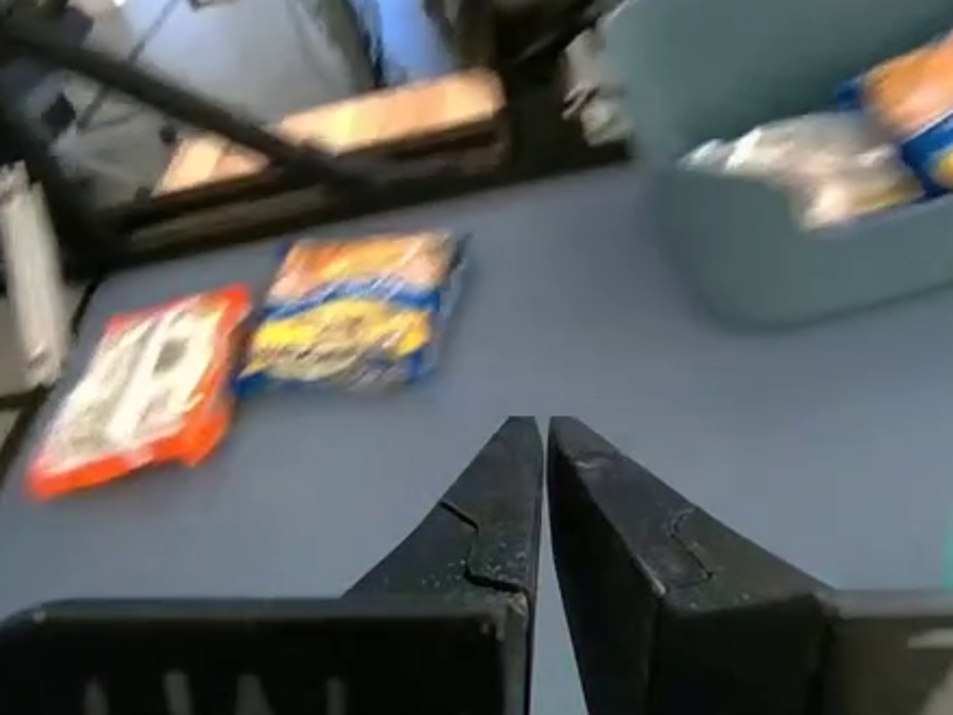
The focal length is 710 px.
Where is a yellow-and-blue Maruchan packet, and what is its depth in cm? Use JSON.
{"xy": [358, 302], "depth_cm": 42.0}
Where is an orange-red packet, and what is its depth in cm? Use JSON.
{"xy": [141, 414], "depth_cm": 39.2}
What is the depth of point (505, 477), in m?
0.082
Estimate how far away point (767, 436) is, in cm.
32.6
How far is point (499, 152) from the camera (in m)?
0.508
